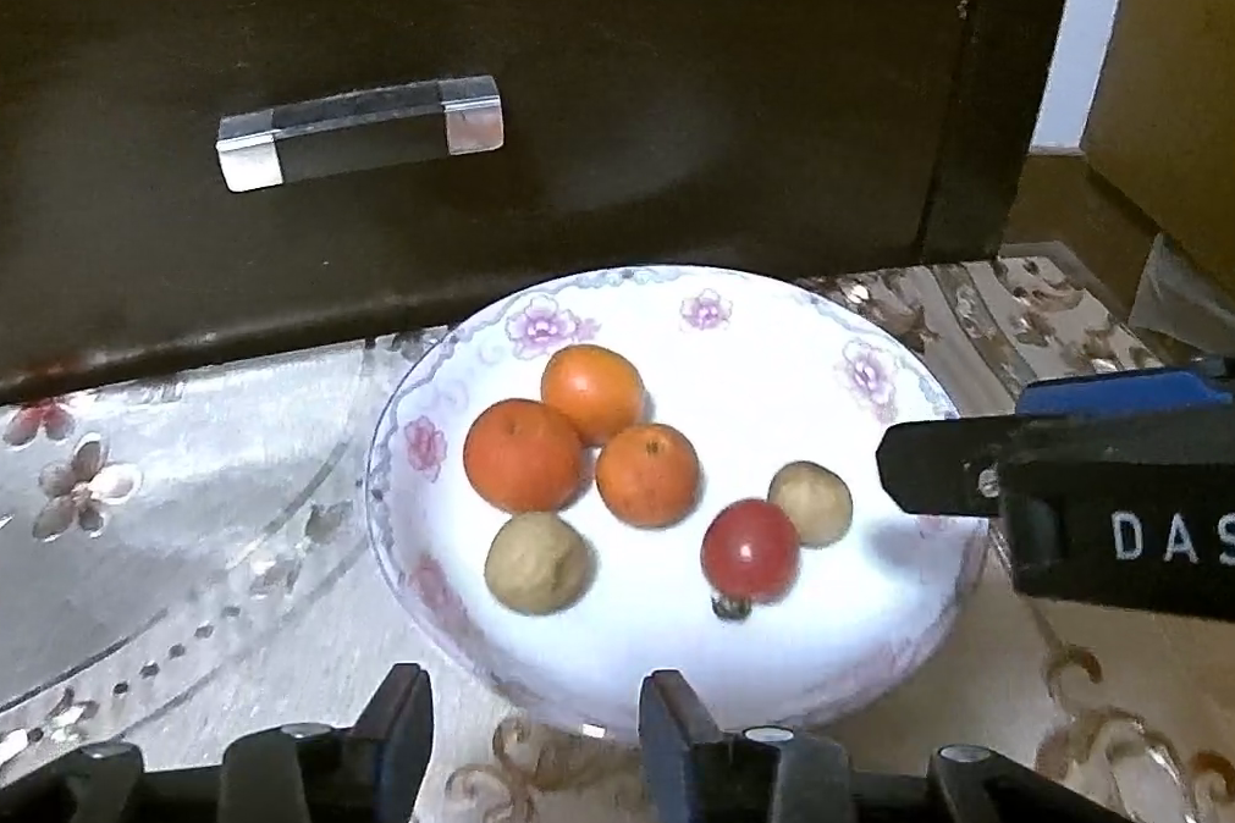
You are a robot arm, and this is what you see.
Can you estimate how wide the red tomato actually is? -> About 27 mm.
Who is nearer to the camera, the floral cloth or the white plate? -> The white plate.
